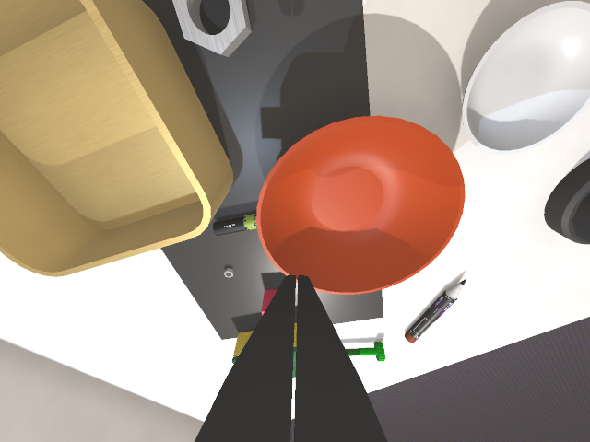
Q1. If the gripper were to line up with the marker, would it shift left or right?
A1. right

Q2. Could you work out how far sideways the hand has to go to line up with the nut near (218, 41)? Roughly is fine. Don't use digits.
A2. five centimetres left

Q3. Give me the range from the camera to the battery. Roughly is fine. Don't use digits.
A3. twenty-two centimetres

